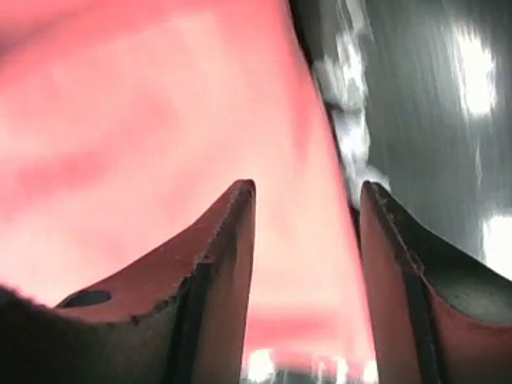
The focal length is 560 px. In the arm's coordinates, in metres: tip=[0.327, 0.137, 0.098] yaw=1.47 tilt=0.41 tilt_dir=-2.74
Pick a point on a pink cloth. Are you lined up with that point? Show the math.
Pink cloth: pixel (77, 60)
Going straight down, the gripper lands at: (354, 63)
Offset right in the picture ≈ -0.116 m
Offset up in the picture ≈ -0.001 m
Picture right, in the arm's axes = (cos(yaw), sin(yaw)) = (cos(1.47), sin(1.47)) = (0.101, 0.995)
Picture up, in the arm's axes = (-sin(yaw), cos(yaw)) = (-0.995, 0.101)
Move = offset right × picture right + offset up × picture up = -0.116 × (0.101, 0.995) + (-0.001) × (-0.995, 0.101) = (-0.011, -0.116) m
Goal = tip + move = (0.327, 0.137) + (-0.011, -0.116) = (0.316, 0.021) m
Length of the move = √((-0.011)² + (-0.116)²) = 0.117 m
Lined up (within 0.02 m)? 0.117 ≥ 0.02, so no
